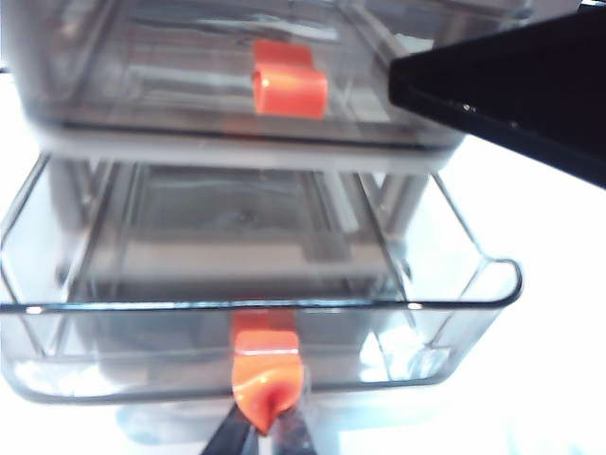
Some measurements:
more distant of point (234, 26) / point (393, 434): Point (393, 434).
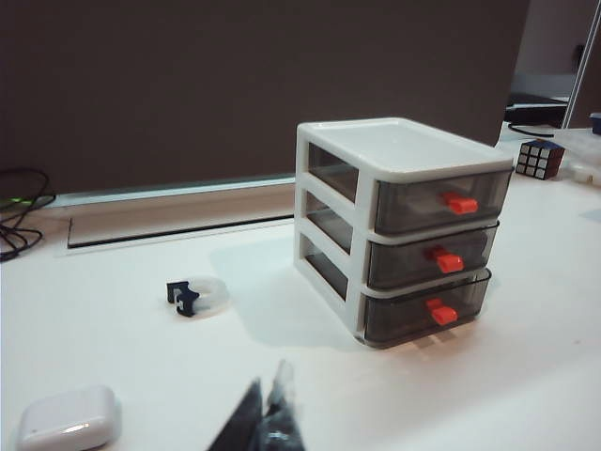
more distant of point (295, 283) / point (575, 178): Point (575, 178).
